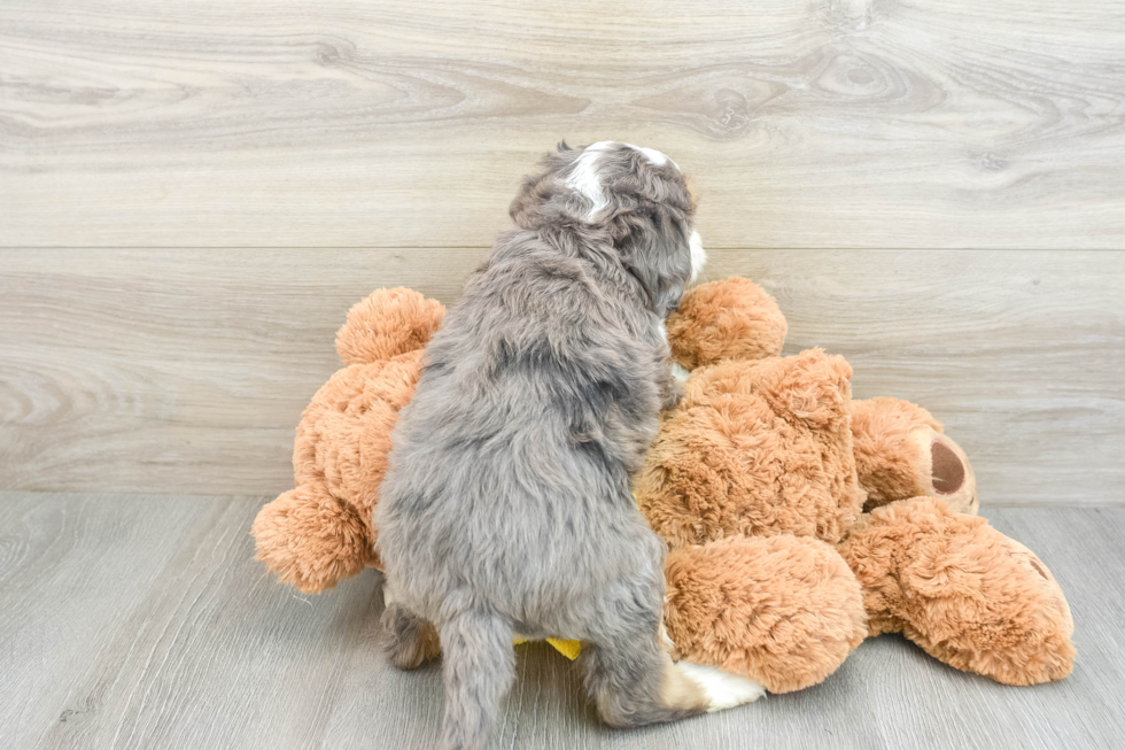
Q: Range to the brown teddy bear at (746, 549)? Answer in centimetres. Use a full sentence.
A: The distance from the camera to the brown teddy bear at (746, 549) is 48.5 cm.
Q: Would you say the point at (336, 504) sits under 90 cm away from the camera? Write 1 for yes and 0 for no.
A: 1
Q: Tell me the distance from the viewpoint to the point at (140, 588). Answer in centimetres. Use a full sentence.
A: The distance from the camera to the point at (140, 588) is 58.3 cm.
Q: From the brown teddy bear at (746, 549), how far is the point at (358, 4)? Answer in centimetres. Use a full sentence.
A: The distance separating the brown teddy bear at (746, 549) and the point at (358, 4) is roughly 37.2 cm.
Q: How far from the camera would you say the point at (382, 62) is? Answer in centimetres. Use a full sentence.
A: The z-distance from the camera to the point at (382, 62) is 55.2 cm.
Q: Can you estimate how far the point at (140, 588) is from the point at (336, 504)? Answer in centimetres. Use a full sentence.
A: The real-world distance between the point at (336, 504) and the point at (140, 588) is approximately 16.7 cm.
